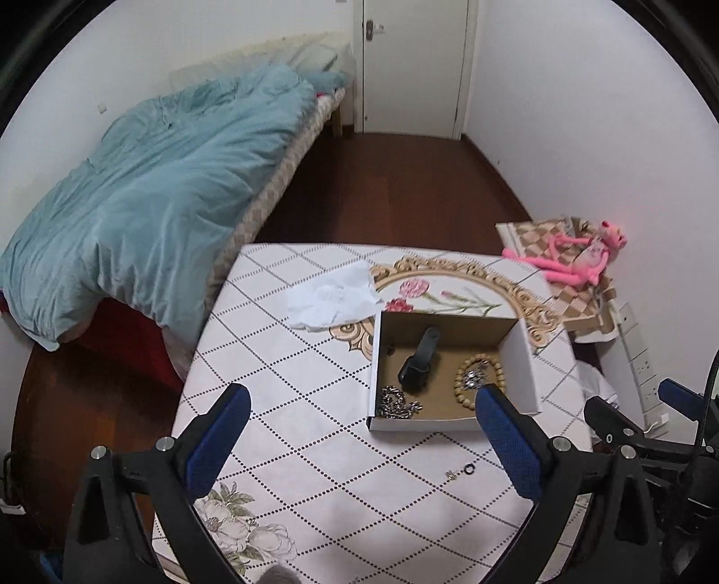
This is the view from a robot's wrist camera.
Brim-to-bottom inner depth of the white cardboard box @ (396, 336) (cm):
6.9
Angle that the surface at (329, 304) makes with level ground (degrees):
3
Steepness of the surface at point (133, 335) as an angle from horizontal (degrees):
77
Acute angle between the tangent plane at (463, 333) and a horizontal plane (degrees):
86
